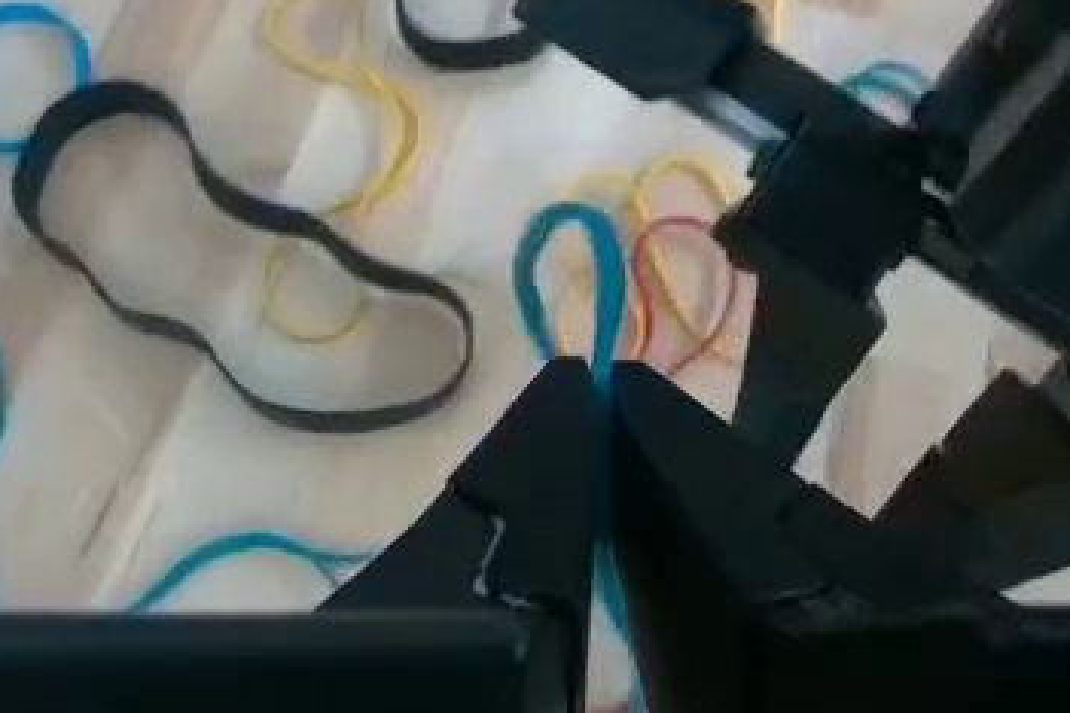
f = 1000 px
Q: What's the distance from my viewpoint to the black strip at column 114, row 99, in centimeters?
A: 31.3 cm
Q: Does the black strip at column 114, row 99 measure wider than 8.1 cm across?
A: no
